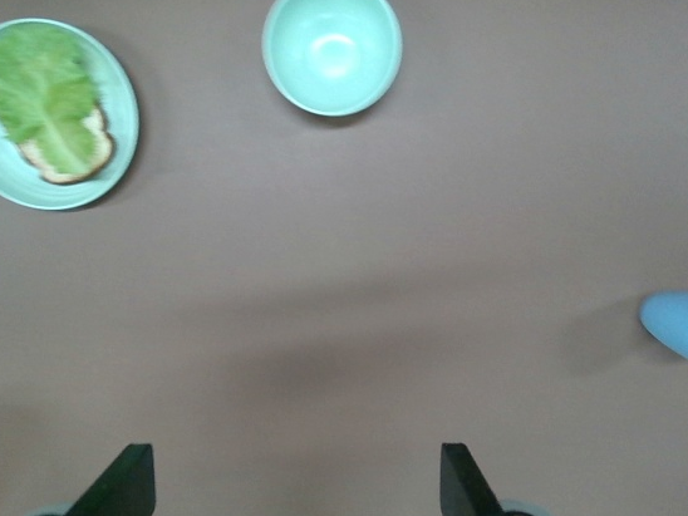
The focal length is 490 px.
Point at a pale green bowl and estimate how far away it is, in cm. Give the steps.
Position in the image: (332, 44)
Endpoints: (263, 45), (401, 45)
Apparent size = 401 - 263 = 138 px
Real size ≈ 13.9 cm
Depth = focal length * real size / apparent size = 490 * 13.9 / 138 = 49.4 cm
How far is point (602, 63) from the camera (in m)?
0.538
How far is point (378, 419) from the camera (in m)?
0.608
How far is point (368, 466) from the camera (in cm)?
61.9
